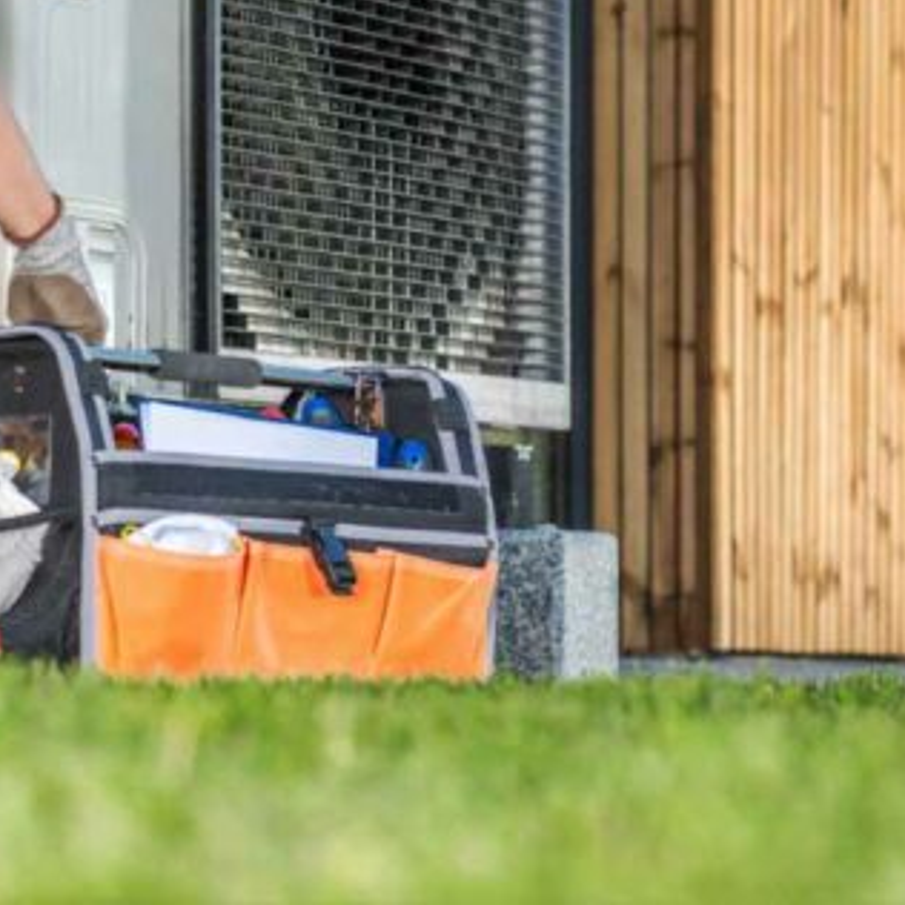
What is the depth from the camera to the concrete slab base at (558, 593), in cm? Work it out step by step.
Edge pixels: (557, 526), (557, 680)
Actual span across the view ≈ 23.4 cm
Span in pixels = 680 - 526 = 154 px
Focal length ≈ 7190 px
Distance from the camera = focal length * actual span / span in pixels = 7190 * 23.4 / 154 = 1092.5 cm
